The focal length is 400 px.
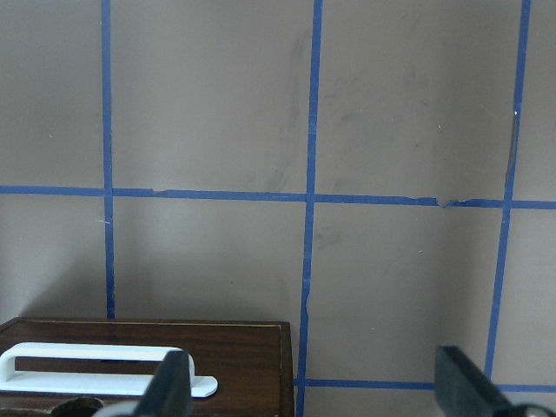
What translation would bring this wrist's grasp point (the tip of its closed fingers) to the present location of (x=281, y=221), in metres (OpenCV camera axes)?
(-0.013, -0.040, 0.333)

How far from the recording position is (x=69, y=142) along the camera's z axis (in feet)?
1.579

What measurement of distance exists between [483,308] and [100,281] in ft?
1.585

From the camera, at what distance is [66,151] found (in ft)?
1.584

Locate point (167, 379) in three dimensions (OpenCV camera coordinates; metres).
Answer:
(-0.035, 0.053, 0.122)

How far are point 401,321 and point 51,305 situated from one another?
444 millimetres

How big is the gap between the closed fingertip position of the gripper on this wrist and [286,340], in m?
0.310

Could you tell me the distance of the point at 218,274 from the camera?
0.501m

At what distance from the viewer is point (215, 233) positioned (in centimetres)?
49.5

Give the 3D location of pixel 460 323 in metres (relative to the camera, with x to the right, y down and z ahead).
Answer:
(0.225, 0.149, 0.509)

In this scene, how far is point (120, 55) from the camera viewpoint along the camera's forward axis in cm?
46.9

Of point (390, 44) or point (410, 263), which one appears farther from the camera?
point (410, 263)

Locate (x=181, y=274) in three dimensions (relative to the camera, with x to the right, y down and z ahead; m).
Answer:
(-0.127, 0.085, 0.501)

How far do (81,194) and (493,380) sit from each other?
57.3 centimetres

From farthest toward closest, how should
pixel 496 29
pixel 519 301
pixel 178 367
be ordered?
1. pixel 519 301
2. pixel 496 29
3. pixel 178 367

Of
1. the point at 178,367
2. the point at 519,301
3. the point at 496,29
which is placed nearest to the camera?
the point at 178,367

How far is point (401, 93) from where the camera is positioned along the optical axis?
0.473m

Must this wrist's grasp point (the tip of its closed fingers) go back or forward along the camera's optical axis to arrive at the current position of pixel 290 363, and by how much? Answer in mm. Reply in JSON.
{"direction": "forward", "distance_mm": 245}

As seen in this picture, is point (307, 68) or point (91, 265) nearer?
point (307, 68)

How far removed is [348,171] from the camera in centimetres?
48.5

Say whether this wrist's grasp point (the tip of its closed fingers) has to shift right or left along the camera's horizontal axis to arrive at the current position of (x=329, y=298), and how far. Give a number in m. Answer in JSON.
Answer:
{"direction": "right", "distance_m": 0.048}

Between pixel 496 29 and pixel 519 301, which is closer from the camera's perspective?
pixel 496 29

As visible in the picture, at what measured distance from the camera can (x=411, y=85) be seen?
471 millimetres

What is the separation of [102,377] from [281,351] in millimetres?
175

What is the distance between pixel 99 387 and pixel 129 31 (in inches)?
14.96

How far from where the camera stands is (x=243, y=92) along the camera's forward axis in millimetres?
474

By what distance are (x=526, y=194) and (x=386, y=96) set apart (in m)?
0.210
